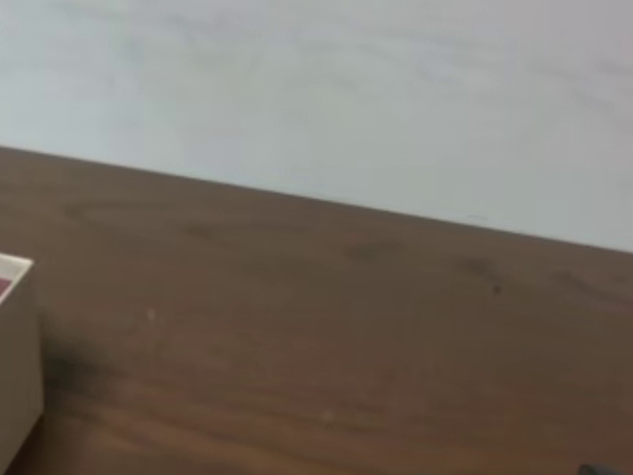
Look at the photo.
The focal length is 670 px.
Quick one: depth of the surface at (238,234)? About 54.4 cm.
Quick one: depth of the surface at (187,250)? About 50.7 cm.
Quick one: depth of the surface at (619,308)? About 53.1 cm.
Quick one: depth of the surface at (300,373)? About 39.6 cm.
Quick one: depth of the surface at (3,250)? About 46.5 cm.
